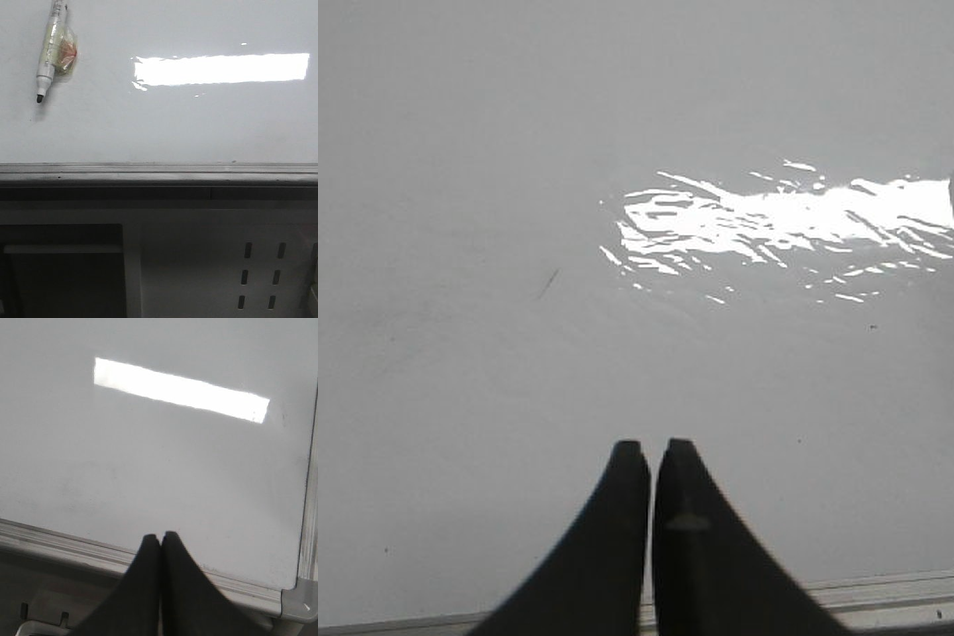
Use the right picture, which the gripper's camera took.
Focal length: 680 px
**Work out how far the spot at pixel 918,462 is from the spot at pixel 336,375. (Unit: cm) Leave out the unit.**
22.9

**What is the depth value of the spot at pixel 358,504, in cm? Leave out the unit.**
25.9

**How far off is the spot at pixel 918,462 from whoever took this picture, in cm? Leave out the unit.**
26.6

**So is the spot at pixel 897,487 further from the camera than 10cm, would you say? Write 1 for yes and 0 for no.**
1

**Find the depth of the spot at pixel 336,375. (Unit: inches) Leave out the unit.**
10.8

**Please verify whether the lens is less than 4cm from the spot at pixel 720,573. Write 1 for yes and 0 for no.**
0

